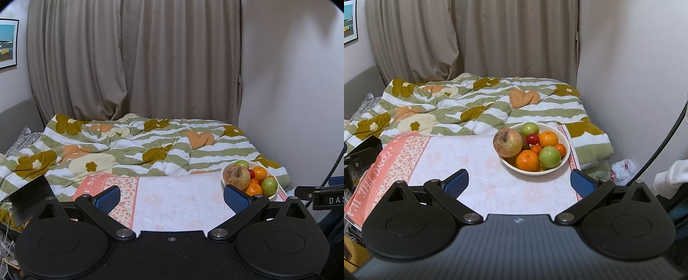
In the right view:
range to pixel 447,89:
1.174 m
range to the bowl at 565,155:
0.408 m
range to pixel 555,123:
0.785 m
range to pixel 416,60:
1.208 m
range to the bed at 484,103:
1.025 m
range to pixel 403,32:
0.998 m
